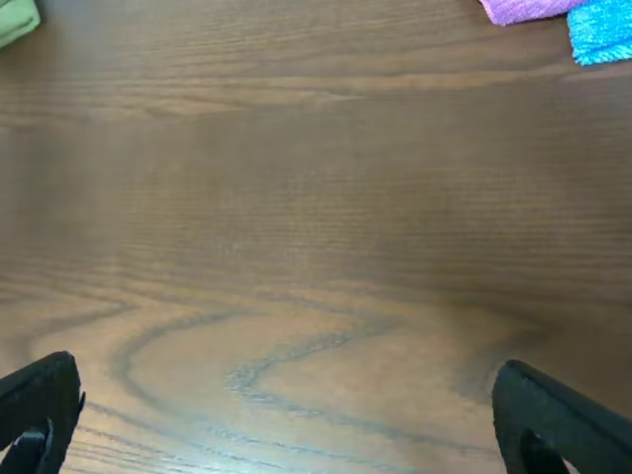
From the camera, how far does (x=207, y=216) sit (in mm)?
333

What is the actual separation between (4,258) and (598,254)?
45.7 cm

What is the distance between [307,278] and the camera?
0.972 feet

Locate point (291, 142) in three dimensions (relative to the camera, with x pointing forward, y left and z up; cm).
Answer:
(34.4, 2.0, 7.6)

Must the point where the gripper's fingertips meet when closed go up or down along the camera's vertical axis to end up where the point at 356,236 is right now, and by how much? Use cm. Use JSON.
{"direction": "up", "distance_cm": 3.5}

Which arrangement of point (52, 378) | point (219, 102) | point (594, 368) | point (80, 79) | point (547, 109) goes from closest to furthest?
point (52, 378)
point (594, 368)
point (547, 109)
point (219, 102)
point (80, 79)

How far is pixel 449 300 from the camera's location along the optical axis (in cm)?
27.2

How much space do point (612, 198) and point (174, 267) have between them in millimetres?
299

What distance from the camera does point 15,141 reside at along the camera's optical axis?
41.9 cm

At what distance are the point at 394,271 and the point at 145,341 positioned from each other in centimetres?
18.4

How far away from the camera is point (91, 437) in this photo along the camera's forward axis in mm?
282

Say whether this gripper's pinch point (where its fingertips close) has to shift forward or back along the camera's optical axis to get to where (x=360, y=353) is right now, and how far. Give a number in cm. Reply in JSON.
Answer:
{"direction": "forward", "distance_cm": 17.5}

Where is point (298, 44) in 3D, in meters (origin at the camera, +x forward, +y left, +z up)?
(0.385, 0.017, 0.175)

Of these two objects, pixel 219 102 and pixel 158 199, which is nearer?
pixel 158 199

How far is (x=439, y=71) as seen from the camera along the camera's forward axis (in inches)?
13.41

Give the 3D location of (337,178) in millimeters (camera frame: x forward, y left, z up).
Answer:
(323, -16, 44)

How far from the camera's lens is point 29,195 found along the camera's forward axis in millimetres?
385

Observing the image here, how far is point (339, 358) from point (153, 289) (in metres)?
0.150

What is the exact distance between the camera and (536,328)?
25.6 centimetres

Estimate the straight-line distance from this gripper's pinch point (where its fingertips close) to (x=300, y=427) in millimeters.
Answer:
183

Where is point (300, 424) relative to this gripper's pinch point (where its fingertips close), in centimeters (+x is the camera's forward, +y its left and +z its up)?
(16.5, 0.2, -8.0)

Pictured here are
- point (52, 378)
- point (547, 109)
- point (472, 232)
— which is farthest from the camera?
point (547, 109)

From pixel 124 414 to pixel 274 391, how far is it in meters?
0.109

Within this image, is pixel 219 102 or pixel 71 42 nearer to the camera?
pixel 219 102

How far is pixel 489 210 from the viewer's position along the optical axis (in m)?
0.289

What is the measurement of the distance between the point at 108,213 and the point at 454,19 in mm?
333

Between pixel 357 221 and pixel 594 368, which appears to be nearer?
pixel 594 368
